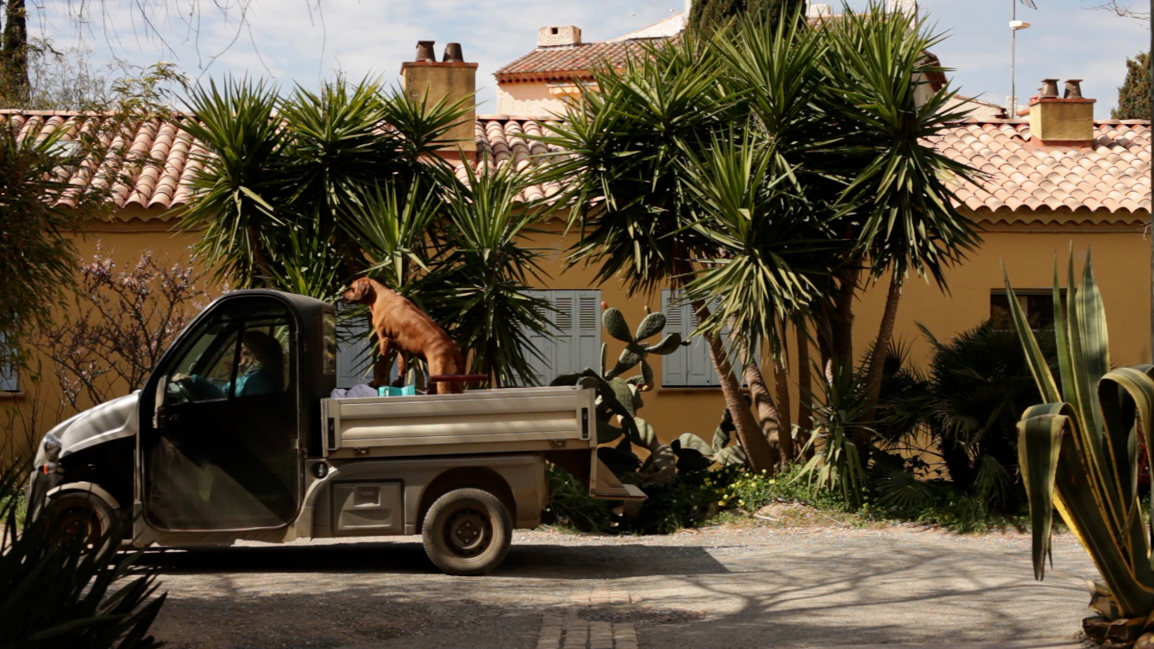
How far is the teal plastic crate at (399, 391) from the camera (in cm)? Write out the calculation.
Edge pixels: (377, 391), (417, 390)
True size: about 26.4 cm
Size in the image = sqrt((417 - 377)^2 + (391 - 390)^2) = 40 px
Focal length: about 1160 px
Depth = focal length * true size / size in the image = 1160 * 26.4 / 40 = 765.6 cm
